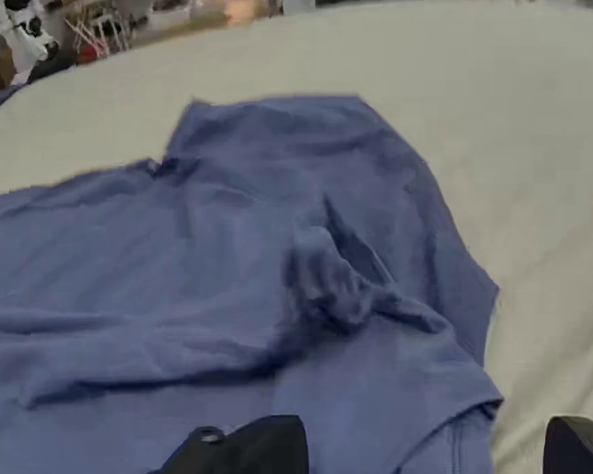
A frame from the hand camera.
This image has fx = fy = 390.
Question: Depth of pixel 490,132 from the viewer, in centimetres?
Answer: 31.1 centimetres

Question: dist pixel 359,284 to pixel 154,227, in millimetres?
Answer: 203 millimetres

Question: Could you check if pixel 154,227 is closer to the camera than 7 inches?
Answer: no

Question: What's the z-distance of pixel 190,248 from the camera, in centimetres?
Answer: 29.7 centimetres

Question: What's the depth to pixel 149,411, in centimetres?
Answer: 21.1 centimetres

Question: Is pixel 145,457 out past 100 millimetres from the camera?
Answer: yes

